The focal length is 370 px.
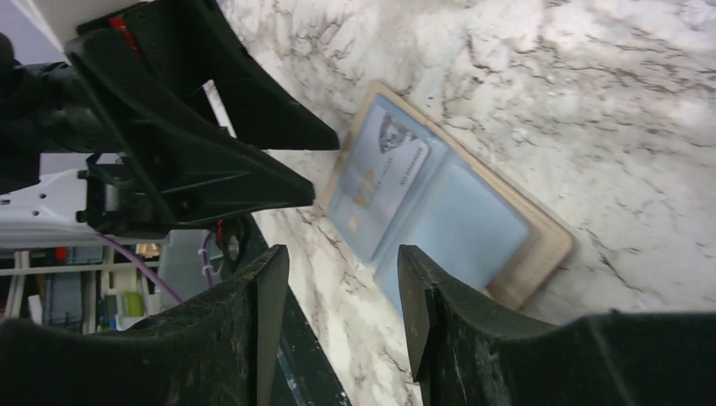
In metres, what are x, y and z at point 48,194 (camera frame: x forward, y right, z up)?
(0.368, -0.318, 0.012)

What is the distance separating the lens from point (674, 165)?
0.122 meters

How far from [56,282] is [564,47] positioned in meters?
2.783

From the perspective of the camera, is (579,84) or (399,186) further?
(399,186)

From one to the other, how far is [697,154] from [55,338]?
0.542 ft

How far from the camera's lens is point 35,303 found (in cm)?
202.7

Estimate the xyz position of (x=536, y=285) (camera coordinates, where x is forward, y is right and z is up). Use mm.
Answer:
(158, 76, -35)

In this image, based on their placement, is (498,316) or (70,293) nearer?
(498,316)

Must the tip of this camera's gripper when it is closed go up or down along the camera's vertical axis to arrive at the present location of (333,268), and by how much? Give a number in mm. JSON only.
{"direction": "down", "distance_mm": 31}

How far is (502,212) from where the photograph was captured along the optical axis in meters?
0.160

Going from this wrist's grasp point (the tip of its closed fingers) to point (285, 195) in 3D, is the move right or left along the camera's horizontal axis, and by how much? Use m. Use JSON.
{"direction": "left", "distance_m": 0.034}

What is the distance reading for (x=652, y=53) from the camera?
0.419ft

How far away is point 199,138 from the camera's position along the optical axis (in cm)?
17.5

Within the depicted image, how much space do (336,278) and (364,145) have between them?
0.349 feet

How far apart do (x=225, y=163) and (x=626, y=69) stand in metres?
0.178

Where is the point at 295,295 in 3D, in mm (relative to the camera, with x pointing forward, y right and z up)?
(331, -59, -81)

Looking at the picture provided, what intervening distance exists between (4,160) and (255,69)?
0.555 feet

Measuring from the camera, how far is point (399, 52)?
0.231m

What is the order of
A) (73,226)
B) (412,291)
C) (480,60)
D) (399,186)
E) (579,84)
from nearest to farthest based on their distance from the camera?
(412,291)
(579,84)
(480,60)
(399,186)
(73,226)

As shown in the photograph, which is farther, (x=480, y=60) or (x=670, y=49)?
(x=480, y=60)

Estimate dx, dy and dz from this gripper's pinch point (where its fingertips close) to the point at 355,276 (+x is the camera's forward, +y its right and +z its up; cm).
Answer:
(11.2, 0.3, -3.2)

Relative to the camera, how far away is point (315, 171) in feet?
1.012

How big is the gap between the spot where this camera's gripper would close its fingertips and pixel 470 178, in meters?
0.072

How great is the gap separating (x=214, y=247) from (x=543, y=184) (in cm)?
47.2

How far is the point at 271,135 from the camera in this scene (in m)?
0.243

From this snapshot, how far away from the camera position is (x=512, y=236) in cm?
15.4

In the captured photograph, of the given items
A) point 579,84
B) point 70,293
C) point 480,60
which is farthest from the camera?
point 70,293
